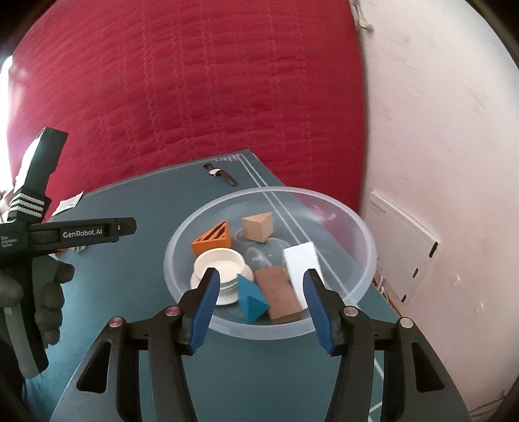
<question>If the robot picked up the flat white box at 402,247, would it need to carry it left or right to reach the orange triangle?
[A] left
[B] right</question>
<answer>A</answer>
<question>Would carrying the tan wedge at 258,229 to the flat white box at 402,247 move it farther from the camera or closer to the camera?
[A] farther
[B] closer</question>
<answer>A</answer>
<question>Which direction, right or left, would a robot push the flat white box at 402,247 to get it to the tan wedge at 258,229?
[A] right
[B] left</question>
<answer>B</answer>
